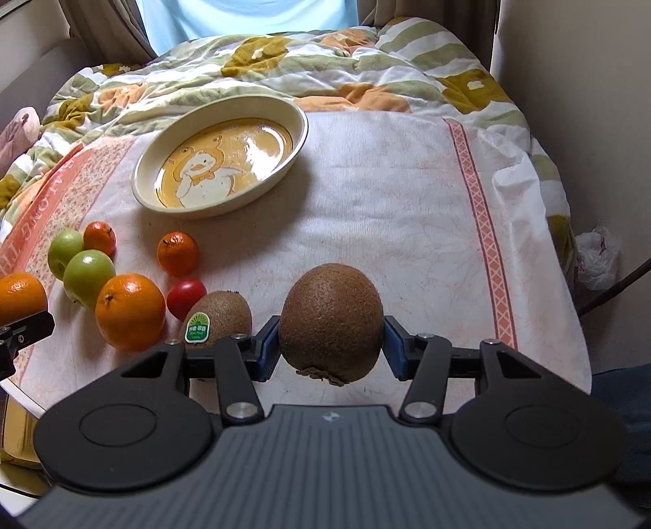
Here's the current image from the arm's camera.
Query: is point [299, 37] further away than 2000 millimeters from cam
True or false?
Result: false
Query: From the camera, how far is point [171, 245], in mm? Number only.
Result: 221
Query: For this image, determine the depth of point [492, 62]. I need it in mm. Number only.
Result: 1024
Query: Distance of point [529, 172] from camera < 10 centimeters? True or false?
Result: false
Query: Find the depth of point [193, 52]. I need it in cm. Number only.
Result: 99.3
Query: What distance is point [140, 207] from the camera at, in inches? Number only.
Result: 11.6
